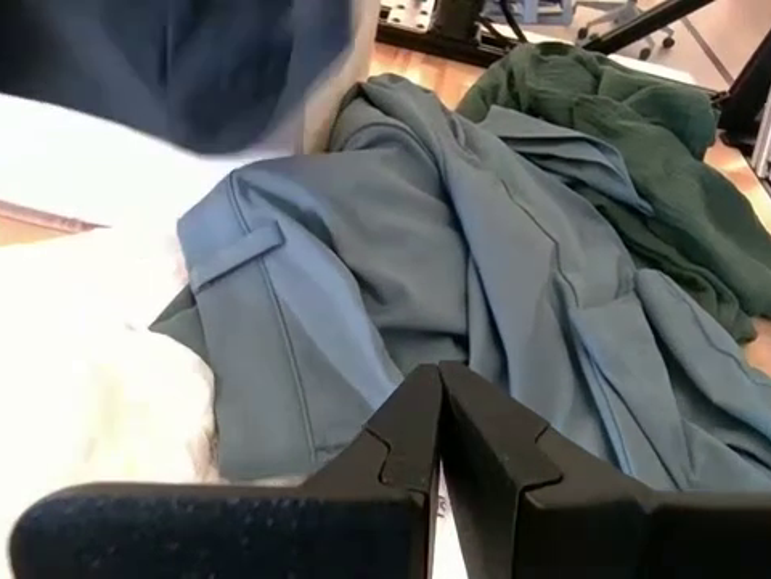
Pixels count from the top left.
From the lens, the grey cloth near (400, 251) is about 29.2 centimetres away.
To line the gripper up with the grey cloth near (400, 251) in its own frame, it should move 0.2 centimetres left and 2.2 centimetres down.
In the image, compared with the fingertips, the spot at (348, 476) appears lower.
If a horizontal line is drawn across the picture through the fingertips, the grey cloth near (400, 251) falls above it.
